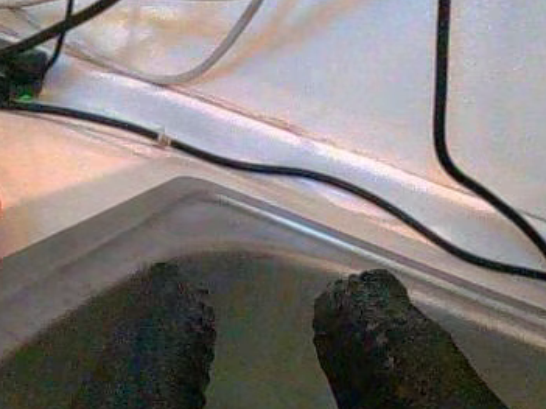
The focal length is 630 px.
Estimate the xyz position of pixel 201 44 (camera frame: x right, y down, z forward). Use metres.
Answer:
(-0.051, -0.111, 0.439)

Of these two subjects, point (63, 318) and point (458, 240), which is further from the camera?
point (458, 240)

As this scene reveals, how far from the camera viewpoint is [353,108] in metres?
0.432

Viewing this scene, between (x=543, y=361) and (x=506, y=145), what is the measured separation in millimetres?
144

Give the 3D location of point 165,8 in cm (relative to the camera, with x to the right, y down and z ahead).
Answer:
(-7.5, -13.5, 43.7)

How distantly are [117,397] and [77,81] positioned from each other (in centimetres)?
42.5

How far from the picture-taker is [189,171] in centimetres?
41.0

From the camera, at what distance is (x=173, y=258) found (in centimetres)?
30.2

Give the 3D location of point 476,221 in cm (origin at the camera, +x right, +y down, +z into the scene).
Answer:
(13.1, 1.1, 41.3)

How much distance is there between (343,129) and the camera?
43.8 centimetres

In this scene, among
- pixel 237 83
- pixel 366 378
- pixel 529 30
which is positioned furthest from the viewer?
pixel 237 83

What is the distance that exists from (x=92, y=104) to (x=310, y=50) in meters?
0.162

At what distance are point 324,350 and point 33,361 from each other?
0.474 feet

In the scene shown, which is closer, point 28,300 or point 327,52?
point 28,300

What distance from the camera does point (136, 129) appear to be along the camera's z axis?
433 mm

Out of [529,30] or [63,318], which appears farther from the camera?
[529,30]

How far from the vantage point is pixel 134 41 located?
45.0cm

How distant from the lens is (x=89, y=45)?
45.7 centimetres

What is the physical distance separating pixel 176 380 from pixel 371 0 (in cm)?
37.3

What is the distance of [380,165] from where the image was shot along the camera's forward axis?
43.1 centimetres

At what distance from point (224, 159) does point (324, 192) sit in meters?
0.073

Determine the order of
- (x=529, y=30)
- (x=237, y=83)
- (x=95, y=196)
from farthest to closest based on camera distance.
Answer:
(x=237, y=83) → (x=529, y=30) → (x=95, y=196)

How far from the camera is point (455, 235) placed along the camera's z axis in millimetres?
412
